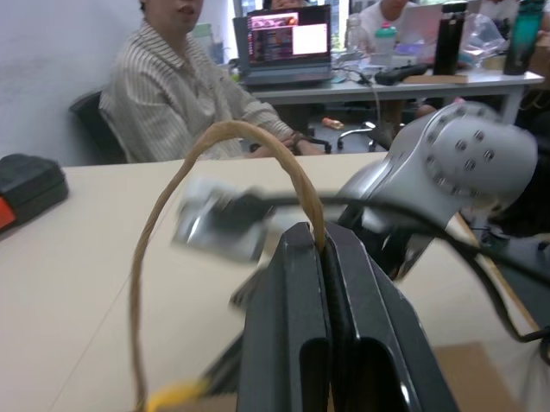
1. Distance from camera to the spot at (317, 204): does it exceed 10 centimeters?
nope
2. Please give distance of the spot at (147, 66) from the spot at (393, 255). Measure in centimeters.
93.7
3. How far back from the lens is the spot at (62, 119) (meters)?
0.941
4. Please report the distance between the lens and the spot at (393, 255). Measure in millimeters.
201
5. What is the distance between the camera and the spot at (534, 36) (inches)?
41.0
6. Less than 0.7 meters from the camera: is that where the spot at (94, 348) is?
yep
